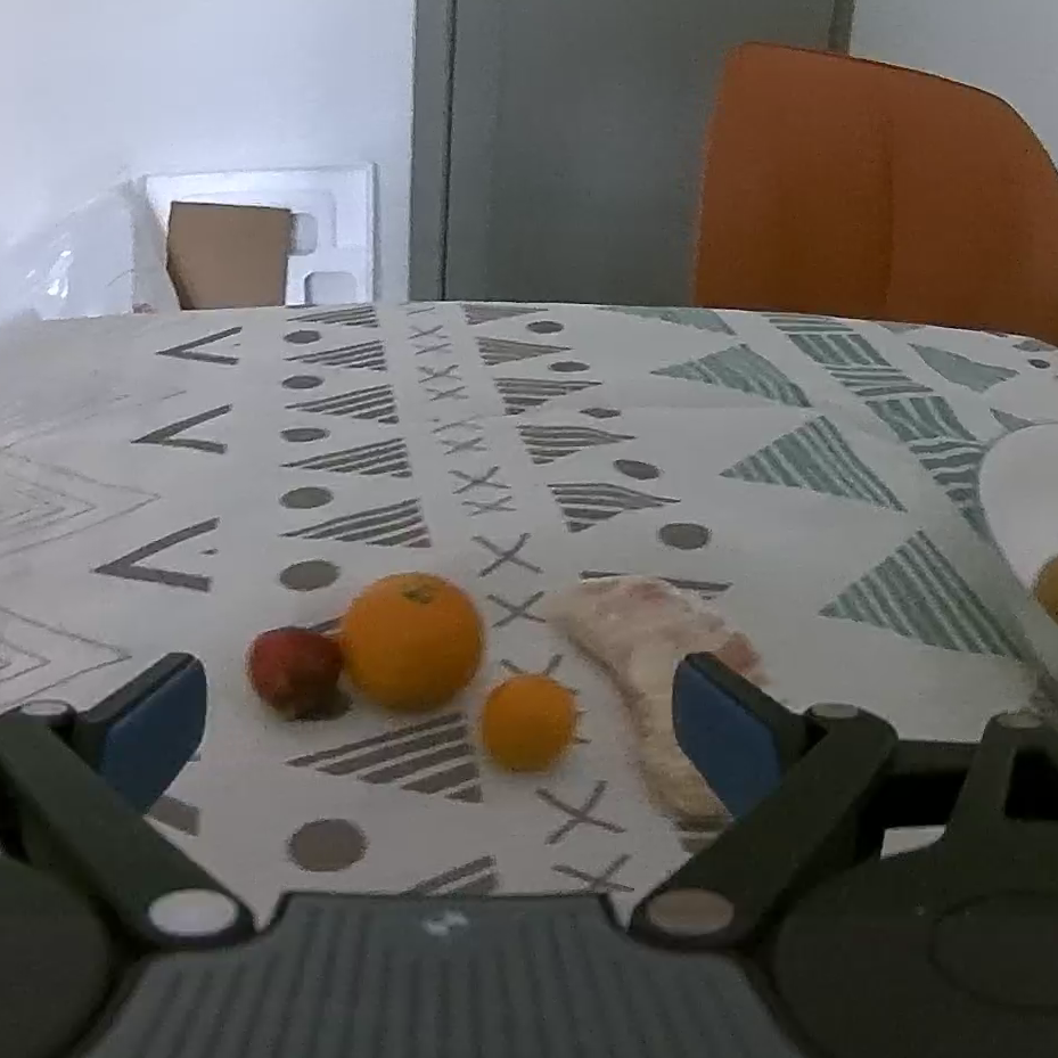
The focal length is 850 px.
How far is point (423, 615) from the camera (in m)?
0.221
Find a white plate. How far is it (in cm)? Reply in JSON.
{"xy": [1050, 482], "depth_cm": 29.0}
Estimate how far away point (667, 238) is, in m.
1.686
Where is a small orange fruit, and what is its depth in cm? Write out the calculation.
Pixel: (531, 713)
Edges: (481, 723), (575, 723)
Size in the image = 575 − 481 = 94 px
Physical size ≈ 2.4 cm
Distance from the camera = focal length × physical size ÷ size in the image = 850 × 2.4 ÷ 94 = 21.7 cm
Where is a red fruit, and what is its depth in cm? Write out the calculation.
Pixel: (290, 667)
Edges: (246, 663), (338, 681)
Size in the image = √((338 − 246)² + (681 − 663)²) = 94 px
Physical size ≈ 2.5 cm
Distance from the camera = focal length × physical size ÷ size in the image = 850 × 2.5 ÷ 94 = 22.6 cm
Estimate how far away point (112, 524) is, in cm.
29.2
